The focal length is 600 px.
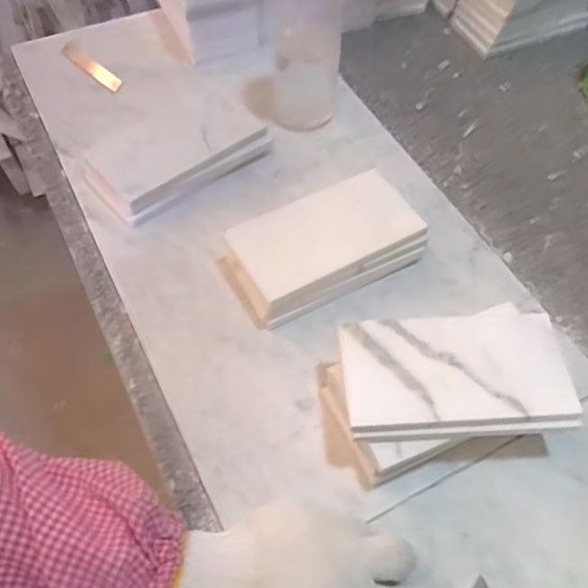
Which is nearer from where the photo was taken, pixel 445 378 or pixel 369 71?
pixel 445 378

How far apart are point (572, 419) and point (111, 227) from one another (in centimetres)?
38.5

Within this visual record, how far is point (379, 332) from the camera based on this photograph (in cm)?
40.7

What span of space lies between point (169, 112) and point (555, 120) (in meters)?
0.408

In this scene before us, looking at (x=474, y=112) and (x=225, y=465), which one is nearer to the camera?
(x=225, y=465)

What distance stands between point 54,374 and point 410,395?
1.187 m

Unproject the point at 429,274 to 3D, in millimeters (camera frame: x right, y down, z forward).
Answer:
(114, -16, 507)

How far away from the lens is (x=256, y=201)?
1.800 feet

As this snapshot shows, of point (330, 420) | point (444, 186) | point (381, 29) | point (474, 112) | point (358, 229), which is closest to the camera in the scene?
point (330, 420)

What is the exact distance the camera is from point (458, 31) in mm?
743

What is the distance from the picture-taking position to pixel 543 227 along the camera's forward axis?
22.00 inches

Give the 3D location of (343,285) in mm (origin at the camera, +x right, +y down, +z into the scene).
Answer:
(39, -7, 481)

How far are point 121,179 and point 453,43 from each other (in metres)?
0.452

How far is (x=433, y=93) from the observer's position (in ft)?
2.171

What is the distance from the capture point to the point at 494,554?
38.6cm

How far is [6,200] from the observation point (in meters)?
1.585

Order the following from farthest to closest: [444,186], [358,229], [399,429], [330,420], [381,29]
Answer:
1. [381,29]
2. [444,186]
3. [358,229]
4. [330,420]
5. [399,429]

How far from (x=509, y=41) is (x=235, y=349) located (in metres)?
0.522

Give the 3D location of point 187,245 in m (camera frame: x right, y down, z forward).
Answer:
(-0.092, -0.042, 0.516)

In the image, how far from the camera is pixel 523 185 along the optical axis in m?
0.590

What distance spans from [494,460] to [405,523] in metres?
0.081

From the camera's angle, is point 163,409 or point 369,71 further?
point 369,71

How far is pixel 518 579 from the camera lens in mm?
379
